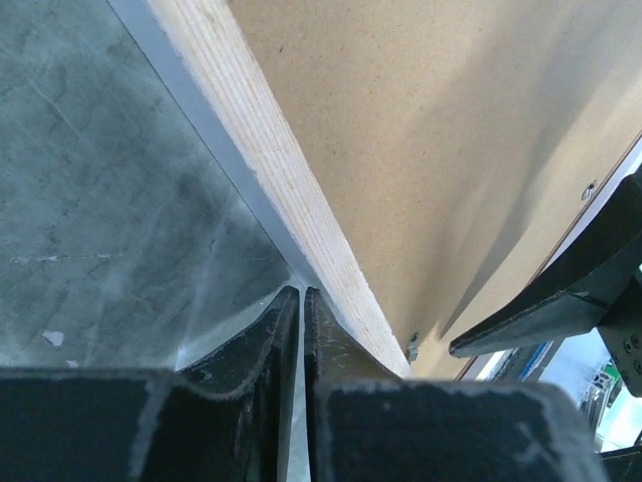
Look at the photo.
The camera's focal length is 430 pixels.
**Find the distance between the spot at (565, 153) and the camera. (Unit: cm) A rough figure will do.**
27 cm

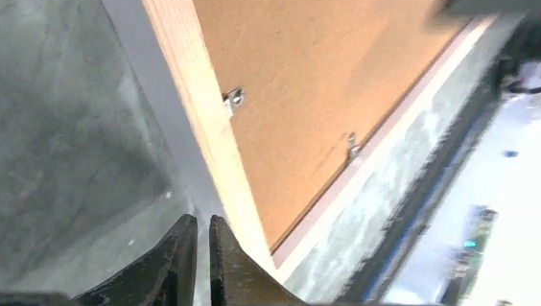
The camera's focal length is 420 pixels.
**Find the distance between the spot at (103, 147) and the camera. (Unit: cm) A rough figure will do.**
13 cm

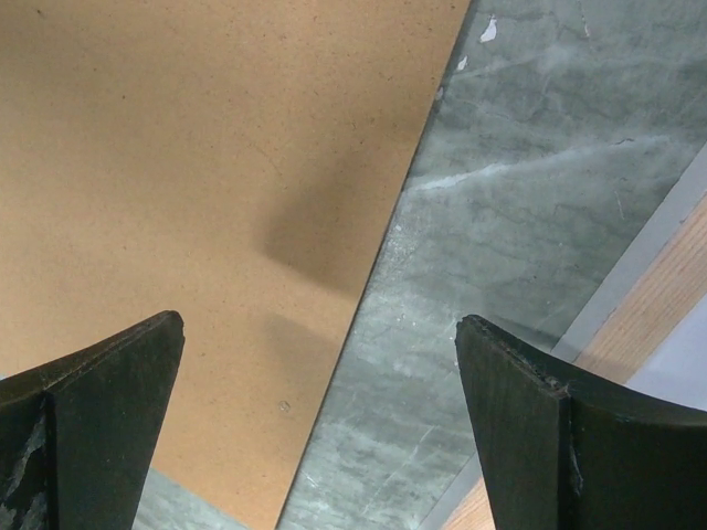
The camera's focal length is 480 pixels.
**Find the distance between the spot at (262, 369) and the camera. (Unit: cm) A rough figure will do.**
20 cm

